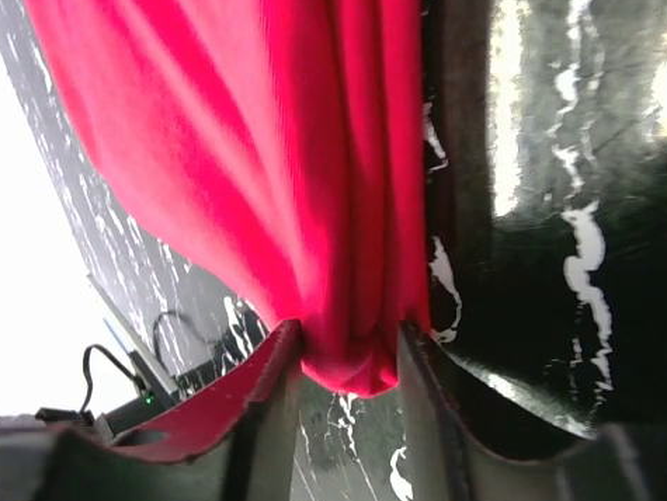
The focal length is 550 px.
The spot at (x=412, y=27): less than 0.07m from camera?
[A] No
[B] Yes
A
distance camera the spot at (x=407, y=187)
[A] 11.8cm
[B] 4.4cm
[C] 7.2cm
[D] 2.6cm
A
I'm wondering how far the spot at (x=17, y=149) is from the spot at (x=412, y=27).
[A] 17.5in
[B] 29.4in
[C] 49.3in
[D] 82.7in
B
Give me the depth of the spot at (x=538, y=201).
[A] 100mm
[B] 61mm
A
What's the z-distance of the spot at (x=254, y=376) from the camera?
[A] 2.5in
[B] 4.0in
B
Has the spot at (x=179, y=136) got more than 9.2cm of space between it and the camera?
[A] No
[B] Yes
B
